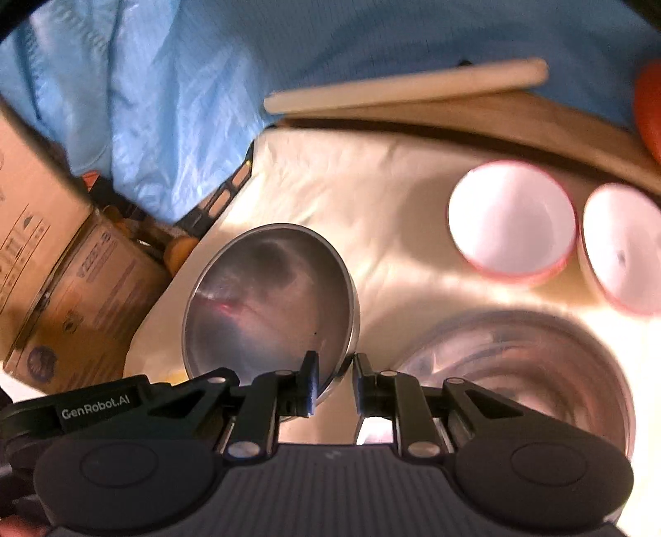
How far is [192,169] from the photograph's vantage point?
10.00 inches

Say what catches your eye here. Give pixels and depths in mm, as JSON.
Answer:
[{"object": "larger steel bowl", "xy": [533, 368], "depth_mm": 140}]

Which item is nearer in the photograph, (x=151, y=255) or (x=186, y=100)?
(x=186, y=100)

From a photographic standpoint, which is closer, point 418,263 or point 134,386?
point 134,386

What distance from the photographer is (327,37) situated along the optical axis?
0.189m

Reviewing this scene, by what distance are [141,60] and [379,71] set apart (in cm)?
18.1

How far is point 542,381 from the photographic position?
137 millimetres

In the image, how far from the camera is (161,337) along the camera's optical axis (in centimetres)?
26.2

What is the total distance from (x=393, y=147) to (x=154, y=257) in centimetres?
26.5

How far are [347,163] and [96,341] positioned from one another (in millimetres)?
312

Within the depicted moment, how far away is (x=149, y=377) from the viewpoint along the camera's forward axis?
0.252 meters

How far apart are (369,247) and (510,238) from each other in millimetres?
105

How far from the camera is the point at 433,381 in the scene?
0.157 meters

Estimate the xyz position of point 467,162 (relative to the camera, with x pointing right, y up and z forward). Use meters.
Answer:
(0.103, 0.095, 0.212)

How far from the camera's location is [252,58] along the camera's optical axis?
20.7 centimetres

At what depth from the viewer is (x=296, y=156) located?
0.297 m

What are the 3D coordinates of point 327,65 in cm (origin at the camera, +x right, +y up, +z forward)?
(-0.7, 18.7, 21.6)

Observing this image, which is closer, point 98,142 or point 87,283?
point 98,142
